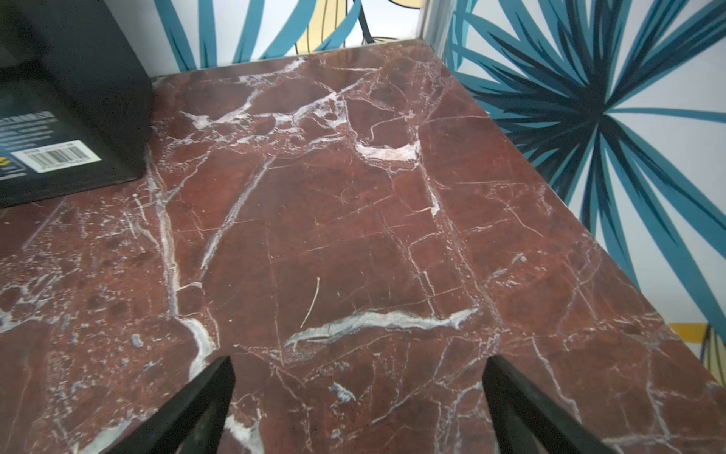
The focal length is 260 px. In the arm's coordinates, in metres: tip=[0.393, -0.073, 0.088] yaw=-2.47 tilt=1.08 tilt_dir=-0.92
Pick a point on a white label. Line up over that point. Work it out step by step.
White label: at (64, 155)
Going straight down, the gripper lands at: (354, 387)
Error right in the image ≈ -0.215 m
Error up in the image ≈ 0.130 m
Image right, in the arm's axes = (cos(yaw), sin(yaw)) = (cos(-2.47), sin(-2.47)) = (-0.783, -0.622)
Image up, in the arm's axes = (-sin(yaw), cos(yaw)) = (0.622, -0.783)
Move = error right × image right + error up × image up = -0.215 × (-0.783, -0.622) + 0.130 × (0.622, -0.783) = (0.249, 0.032) m
Goal = tip + move = (0.393, -0.073) + (0.249, 0.032) = (0.642, -0.041) m
Length of the move = √(0.249² + 0.032²) = 0.251 m
Already lined up (within 0.02 m)? 0.251 ≥ 0.02, so no
